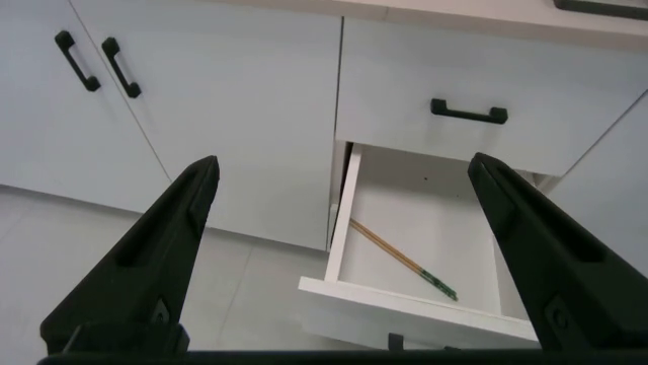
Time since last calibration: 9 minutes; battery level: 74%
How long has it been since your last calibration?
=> It has been 9 minutes since my last calibration.
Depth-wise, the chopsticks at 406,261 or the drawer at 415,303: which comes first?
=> drawer
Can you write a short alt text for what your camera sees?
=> A robot gripper hovers over white cabinets and an open drawer holding a pair of slim wooden sticks.
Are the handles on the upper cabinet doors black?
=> Yes, the handles on the cabinet doors are black.
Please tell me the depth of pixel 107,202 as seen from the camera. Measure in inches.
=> 35.4
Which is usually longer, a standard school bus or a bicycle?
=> A standard school bus is usually much longer than a bicycle.
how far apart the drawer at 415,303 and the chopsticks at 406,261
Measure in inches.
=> 8.3
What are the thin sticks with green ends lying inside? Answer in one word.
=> Drawer
